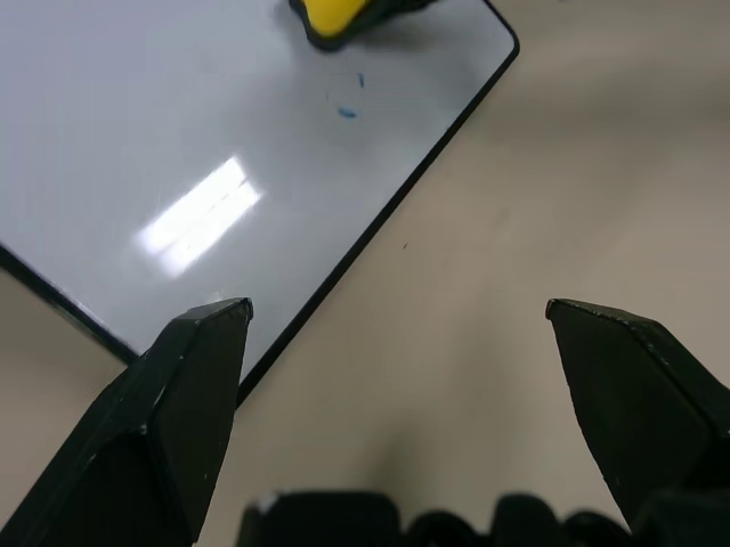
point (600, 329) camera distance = 3 inches
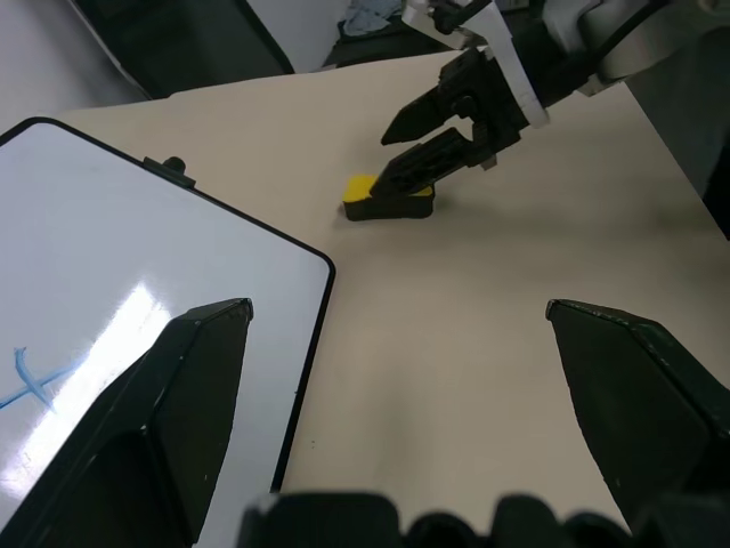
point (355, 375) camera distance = 10 inches
